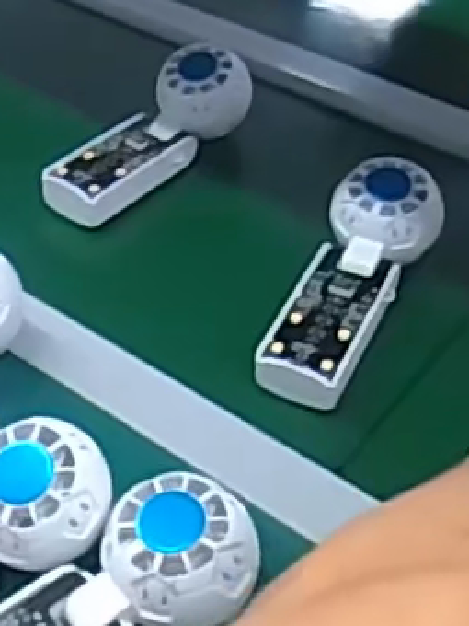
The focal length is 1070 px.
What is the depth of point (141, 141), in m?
0.68
